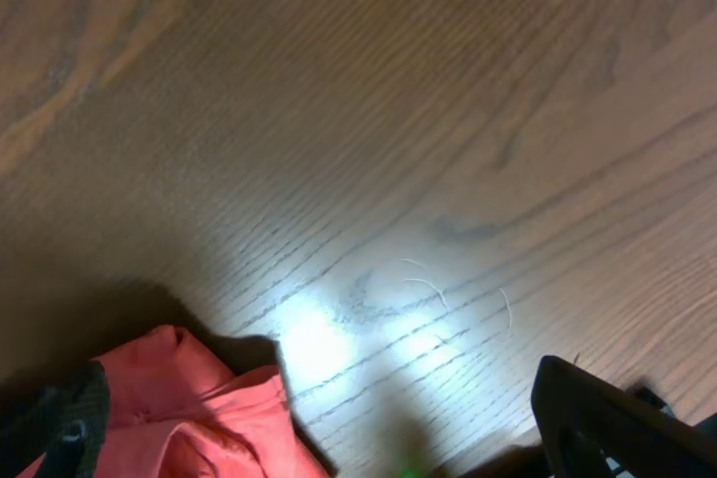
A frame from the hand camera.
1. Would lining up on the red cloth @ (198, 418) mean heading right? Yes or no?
No
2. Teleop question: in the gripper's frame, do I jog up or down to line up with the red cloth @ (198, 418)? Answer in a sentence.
To aim directly at the red cloth @ (198, 418), the end effector must shift, in its own frame, down.
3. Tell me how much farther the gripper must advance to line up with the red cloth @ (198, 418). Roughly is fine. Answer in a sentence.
The approach depth from the fingertips to the red cloth @ (198, 418) is about 12 centimeters.
